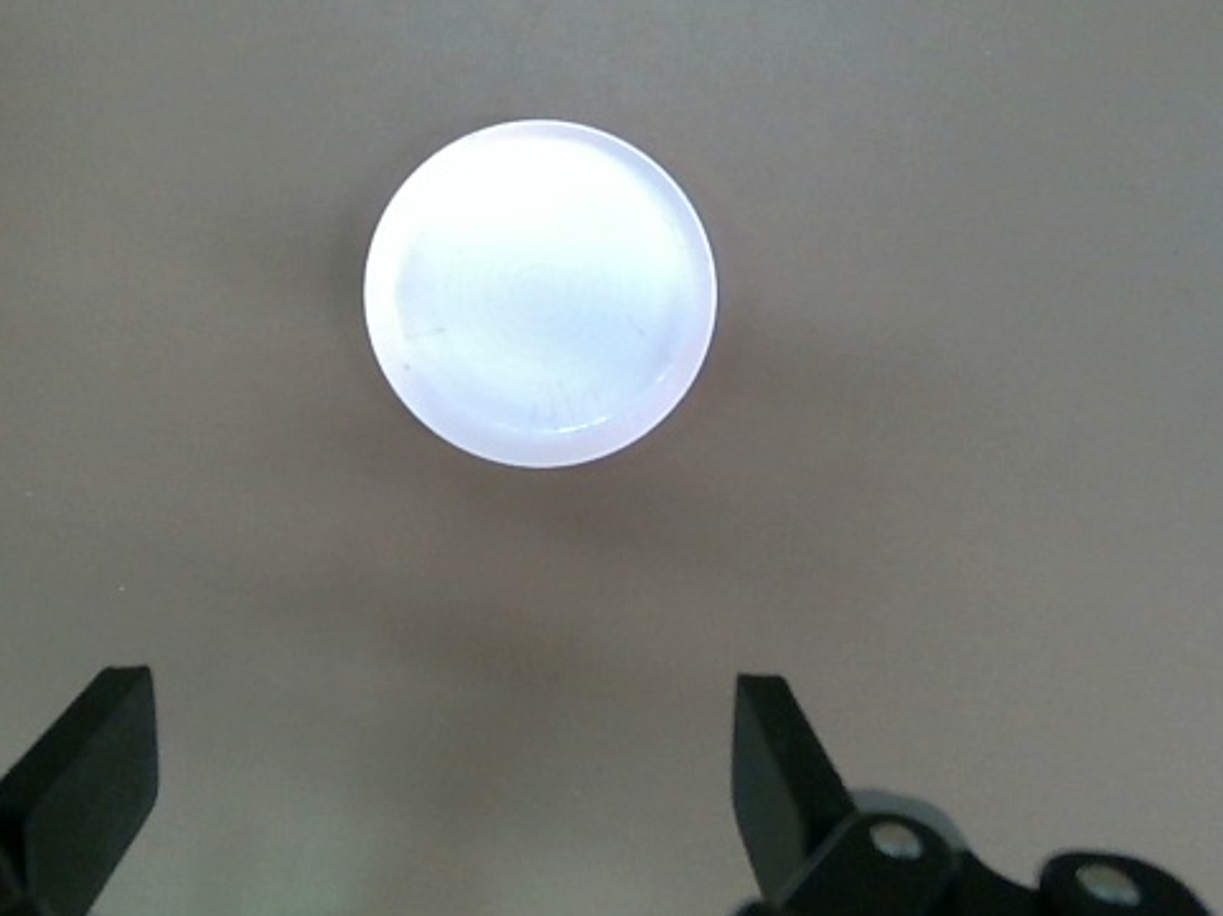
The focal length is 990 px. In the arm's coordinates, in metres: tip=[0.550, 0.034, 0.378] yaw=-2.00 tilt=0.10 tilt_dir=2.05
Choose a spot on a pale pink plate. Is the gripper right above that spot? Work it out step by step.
Pale pink plate: at (540, 296)
Spot straight below the gripper: (537, 312)
Offset right in the image: about 0.002 m
Offset up in the image: about 0.008 m
Image right, in the arm's axes = (cos(yaw), sin(yaw)) = (cos(-2.00), sin(-2.00)) = (-0.416, -0.909)
Image up, in the arm's axes = (-sin(yaw), cos(yaw)) = (0.909, -0.416)
Move = offset right * image right + offset up * image up = 0.002 * (-0.416, -0.909) + 0.008 * (0.909, -0.416) = (0.006, -0.005) m
New position = tip + move = (0.550, 0.034) + (0.006, -0.005) = (0.556, 0.029) m
Distance to move = sqrt(0.006^2 + (-0.005)^2) = 0.008 m
Lined up (within 0.02 m)? 0.008 < 0.02, so yes
